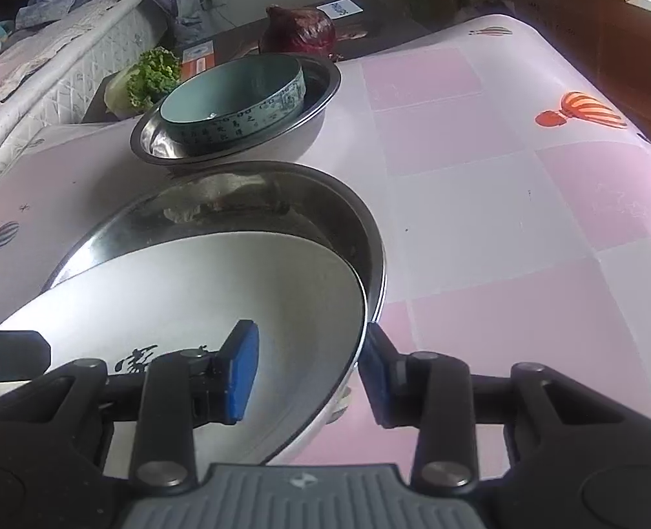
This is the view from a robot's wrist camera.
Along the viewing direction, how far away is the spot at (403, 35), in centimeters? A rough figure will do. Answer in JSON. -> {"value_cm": 62}
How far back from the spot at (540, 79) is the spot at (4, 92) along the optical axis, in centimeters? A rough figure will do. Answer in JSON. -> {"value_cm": 29}
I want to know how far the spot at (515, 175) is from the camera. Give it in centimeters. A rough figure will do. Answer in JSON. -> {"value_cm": 29}
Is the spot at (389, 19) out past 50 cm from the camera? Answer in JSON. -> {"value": true}
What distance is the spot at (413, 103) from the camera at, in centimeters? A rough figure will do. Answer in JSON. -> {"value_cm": 38}
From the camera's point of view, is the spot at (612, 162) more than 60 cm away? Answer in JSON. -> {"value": false}
